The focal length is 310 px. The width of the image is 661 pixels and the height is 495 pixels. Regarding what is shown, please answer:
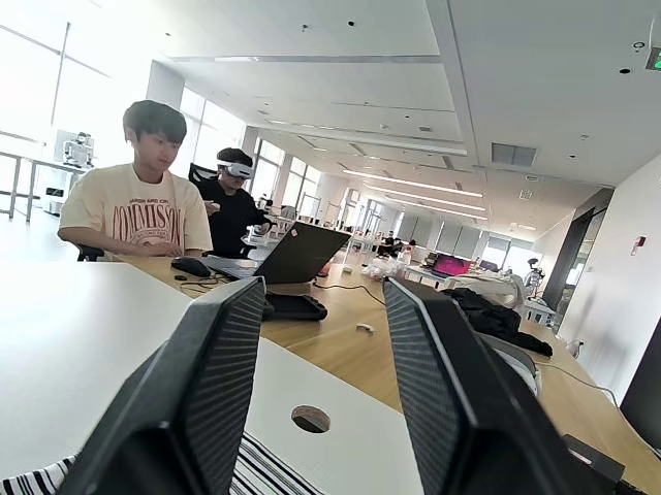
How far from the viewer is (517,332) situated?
41.91 inches

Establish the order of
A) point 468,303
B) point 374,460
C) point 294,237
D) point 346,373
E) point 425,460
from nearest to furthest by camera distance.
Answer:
point 425,460 < point 374,460 < point 346,373 < point 294,237 < point 468,303

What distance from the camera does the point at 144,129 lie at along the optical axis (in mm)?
976

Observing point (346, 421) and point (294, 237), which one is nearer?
point (346, 421)

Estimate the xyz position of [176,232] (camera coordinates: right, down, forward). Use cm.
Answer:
(-53.1, -11.3, 108.6)

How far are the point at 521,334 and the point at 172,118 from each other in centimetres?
133.9

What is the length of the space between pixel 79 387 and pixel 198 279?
19.58 inches

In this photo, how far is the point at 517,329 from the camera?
1.16m

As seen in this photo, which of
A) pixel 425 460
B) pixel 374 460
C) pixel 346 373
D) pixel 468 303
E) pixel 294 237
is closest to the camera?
pixel 425 460

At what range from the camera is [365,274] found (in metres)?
1.48

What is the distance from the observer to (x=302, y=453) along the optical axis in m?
0.32

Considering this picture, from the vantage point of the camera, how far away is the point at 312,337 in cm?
62.7

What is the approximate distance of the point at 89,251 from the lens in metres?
0.96

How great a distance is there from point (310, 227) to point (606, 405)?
78.7 cm

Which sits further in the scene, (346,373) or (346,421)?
(346,373)

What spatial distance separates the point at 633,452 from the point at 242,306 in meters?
0.74

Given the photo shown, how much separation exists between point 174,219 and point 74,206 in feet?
0.92

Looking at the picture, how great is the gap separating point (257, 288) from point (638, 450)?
2.486ft

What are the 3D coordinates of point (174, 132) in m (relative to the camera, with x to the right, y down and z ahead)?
(-0.495, -0.423, 1.001)

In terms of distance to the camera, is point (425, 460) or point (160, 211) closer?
point (425, 460)

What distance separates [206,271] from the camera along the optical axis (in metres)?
0.85

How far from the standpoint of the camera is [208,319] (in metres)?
0.07

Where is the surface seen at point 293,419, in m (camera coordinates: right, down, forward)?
(-0.042, 0.181, 0.368)
